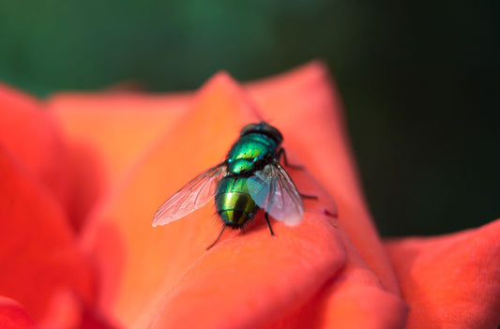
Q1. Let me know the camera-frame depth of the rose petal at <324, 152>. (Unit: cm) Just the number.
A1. 6.3

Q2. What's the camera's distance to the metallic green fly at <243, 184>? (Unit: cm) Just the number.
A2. 5.1

